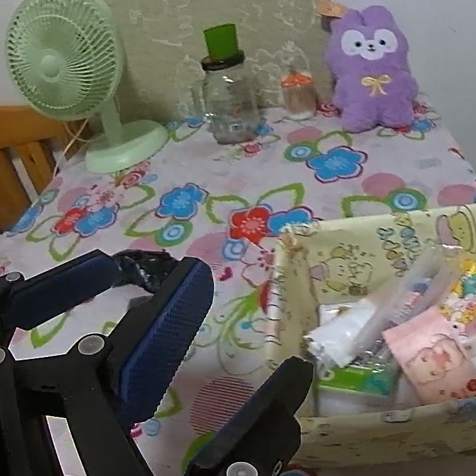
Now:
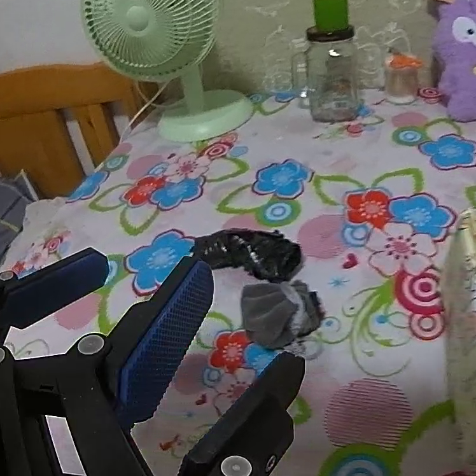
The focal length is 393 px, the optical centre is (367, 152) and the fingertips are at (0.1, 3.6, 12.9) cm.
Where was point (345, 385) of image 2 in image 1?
[209, 383]
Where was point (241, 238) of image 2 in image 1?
[131, 258]
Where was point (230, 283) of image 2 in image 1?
[129, 297]
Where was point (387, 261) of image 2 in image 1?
[258, 273]
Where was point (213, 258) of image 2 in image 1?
[114, 276]
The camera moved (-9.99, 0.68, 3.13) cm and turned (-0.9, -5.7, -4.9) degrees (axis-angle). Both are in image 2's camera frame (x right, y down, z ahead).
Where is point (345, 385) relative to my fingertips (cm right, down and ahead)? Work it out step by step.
Match in image 1: (209, 383)
Lens distortion: too large to triangulate
Depth ≈ 24.1 cm
Right of the camera ≈ -1.5 cm
Down from the camera ≈ 16.4 cm
Offset = (right, down, depth) − fingertips = (-1.5, 16.4, 24.1) − (0.1, 3.6, 12.9) = (-1.6, 12.8, 11.2) cm
Between the fingers? no
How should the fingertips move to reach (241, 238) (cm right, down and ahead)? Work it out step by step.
Match in image 1: (131, 258)
Lens distortion: too large to triangulate
Depth ≈ 32.2 cm
Right of the camera ≈ -10.9 cm
Down from the camera ≈ 7.5 cm
Offset = (right, down, depth) − fingertips = (-10.9, 7.5, 32.2) − (0.1, 3.6, 12.9) = (-11.0, 3.9, 19.3) cm
Between the fingers? no
